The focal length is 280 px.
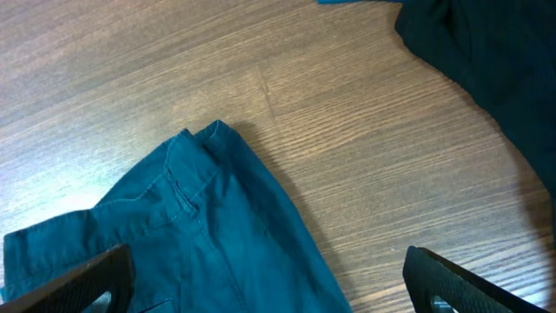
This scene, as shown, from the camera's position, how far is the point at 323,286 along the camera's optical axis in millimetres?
219

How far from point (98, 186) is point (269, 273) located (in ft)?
0.61

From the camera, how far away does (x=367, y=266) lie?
223 mm

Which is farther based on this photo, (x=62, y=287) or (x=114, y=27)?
(x=114, y=27)

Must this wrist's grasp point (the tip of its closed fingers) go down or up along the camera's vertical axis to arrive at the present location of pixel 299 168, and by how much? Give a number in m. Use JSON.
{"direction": "up", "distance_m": 0.024}

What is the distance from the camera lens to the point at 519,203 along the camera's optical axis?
8.41 inches

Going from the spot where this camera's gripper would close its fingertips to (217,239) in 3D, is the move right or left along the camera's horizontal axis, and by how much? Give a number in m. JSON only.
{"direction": "left", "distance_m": 0.049}

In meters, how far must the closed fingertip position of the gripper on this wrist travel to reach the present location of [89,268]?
0.05

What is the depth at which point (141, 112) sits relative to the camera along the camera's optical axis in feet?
0.92

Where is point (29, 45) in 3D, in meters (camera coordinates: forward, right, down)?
(0.319, -0.281, -0.126)

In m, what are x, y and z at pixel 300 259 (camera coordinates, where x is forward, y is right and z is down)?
(0.222, 0.019, 0.082)

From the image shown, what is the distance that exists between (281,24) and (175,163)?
0.543 feet

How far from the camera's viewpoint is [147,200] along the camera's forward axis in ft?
0.83

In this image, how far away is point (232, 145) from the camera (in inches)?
9.89

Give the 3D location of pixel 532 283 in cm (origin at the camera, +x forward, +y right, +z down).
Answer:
(20.3, 18.7, 9.2)

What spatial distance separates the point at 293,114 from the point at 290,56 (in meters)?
0.06

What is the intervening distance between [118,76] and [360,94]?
244 millimetres

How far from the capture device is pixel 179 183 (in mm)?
249

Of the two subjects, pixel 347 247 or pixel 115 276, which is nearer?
pixel 115 276

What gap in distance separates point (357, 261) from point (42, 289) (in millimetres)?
207

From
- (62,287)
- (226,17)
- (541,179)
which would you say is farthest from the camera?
(226,17)

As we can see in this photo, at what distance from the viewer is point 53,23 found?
0.32 meters

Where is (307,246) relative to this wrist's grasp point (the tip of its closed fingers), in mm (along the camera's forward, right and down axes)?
(131, 26, 38)

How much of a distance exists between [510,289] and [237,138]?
0.24m

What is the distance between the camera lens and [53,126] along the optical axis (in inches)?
11.57

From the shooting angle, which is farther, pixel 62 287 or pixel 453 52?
pixel 453 52

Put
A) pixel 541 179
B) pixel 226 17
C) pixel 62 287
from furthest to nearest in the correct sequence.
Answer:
pixel 226 17
pixel 541 179
pixel 62 287
